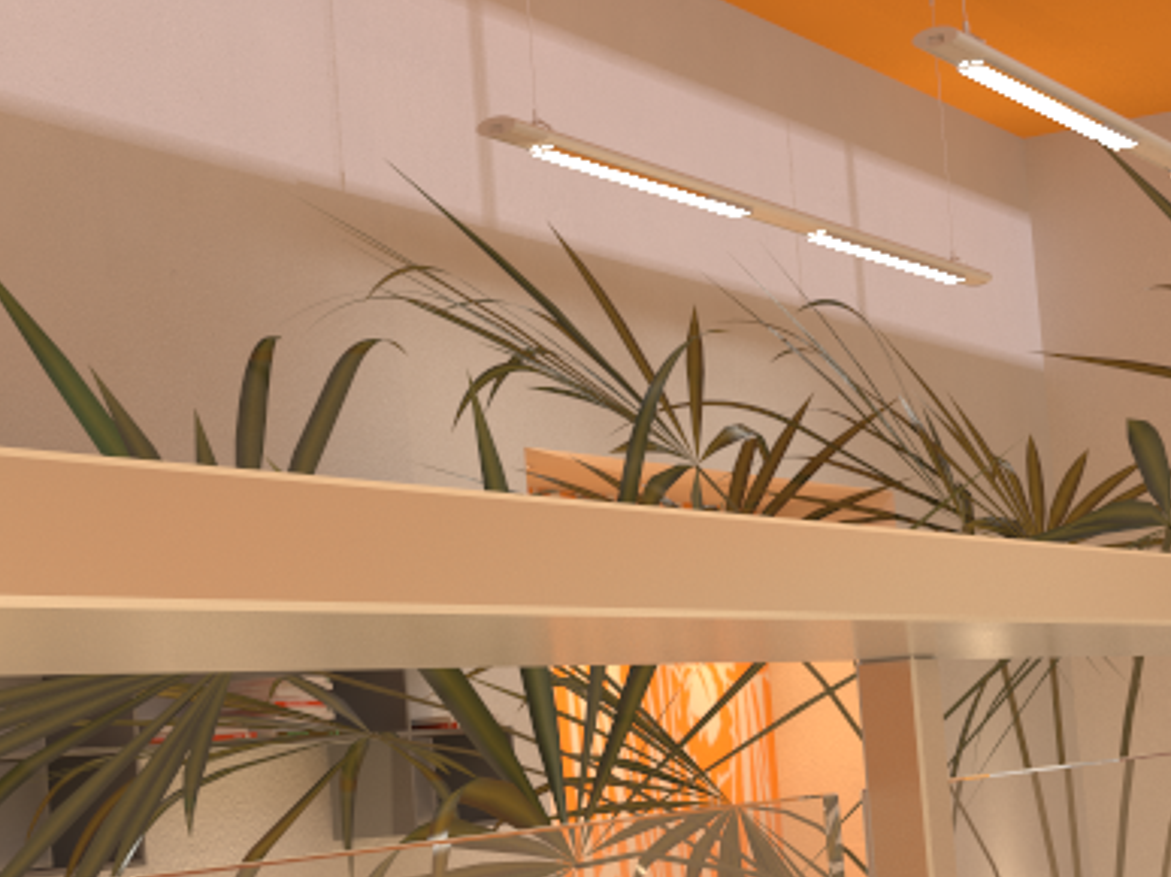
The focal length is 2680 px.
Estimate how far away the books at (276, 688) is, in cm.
647.5
